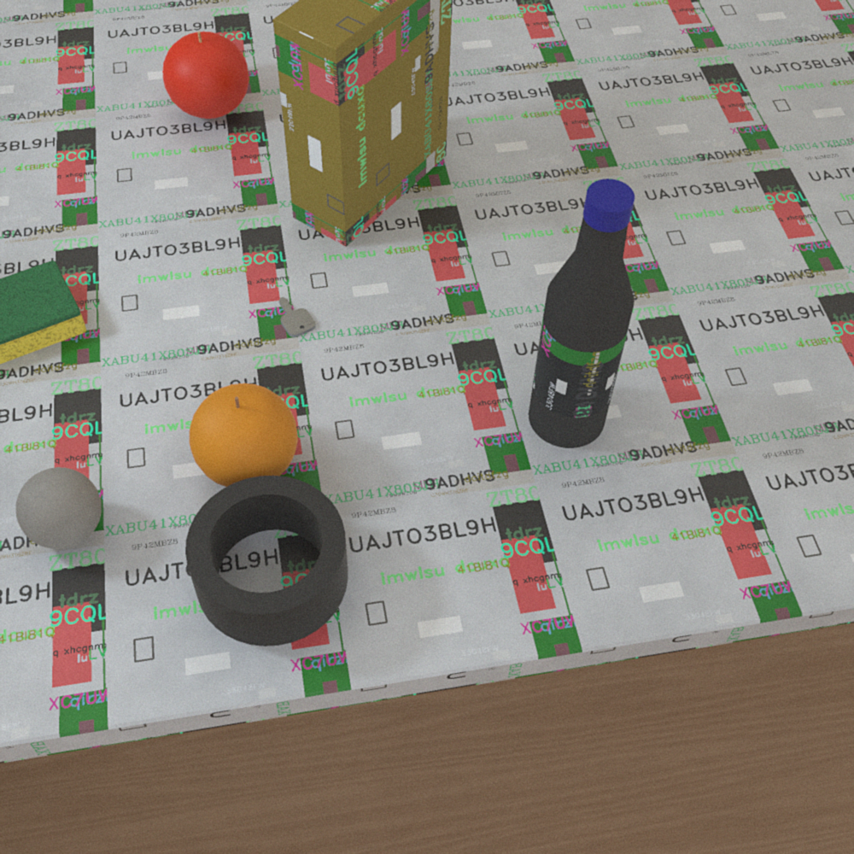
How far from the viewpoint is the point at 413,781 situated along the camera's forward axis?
1.583 meters

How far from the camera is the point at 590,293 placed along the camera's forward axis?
2.465ft

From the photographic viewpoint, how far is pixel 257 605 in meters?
0.742

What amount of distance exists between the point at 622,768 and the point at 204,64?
3.578ft

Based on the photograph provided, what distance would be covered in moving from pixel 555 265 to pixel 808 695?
3.176 ft

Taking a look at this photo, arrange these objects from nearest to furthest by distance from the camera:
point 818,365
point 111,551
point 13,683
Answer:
point 13,683 → point 111,551 → point 818,365

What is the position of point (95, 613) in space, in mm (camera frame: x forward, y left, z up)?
(789, 228, -128)

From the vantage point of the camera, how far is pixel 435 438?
88.1cm

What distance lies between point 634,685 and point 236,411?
41.22 inches

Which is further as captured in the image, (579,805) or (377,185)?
(579,805)

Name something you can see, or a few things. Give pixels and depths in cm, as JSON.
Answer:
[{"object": "ball", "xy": [58, 508], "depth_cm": 77.7}]

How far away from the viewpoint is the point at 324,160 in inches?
36.74

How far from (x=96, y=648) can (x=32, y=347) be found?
273 mm

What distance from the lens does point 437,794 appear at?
5.160ft

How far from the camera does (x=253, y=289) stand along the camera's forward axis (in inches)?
38.10

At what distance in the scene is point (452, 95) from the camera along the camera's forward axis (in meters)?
1.124

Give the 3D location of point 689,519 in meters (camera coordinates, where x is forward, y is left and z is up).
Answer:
(0.843, -0.193, -0.068)

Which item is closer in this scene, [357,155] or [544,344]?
[544,344]
